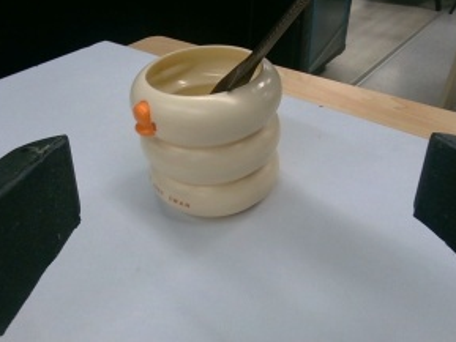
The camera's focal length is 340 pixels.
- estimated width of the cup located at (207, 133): 9.8 cm
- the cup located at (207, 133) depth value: 20.5 cm
